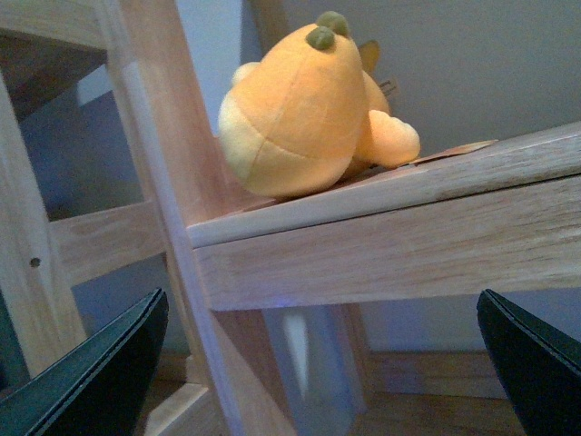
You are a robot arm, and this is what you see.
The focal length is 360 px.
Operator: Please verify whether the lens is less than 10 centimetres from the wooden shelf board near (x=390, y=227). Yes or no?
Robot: no
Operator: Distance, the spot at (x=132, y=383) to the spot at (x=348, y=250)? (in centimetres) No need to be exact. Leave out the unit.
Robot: 15
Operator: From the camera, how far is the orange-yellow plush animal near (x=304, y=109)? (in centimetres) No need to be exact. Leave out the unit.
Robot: 22
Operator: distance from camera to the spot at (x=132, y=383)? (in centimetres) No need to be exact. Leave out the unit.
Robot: 8
